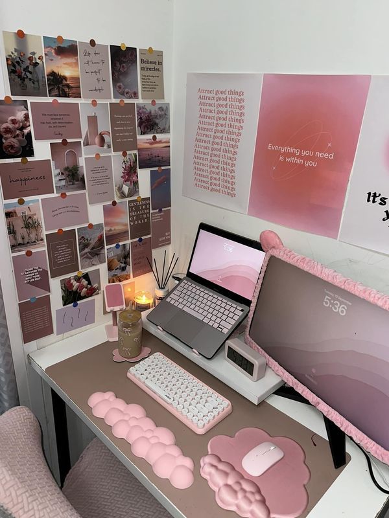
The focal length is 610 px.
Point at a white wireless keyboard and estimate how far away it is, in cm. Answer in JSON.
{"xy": [180, 392], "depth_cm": 149.5}
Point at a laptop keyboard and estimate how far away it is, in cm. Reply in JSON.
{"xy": [205, 305], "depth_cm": 168.7}
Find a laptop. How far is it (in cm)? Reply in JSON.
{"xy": [212, 290], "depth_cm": 173.5}
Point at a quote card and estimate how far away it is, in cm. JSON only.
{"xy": [306, 149], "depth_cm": 149.4}
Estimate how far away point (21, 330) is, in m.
1.619
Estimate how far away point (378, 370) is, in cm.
128.3
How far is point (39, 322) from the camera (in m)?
1.647
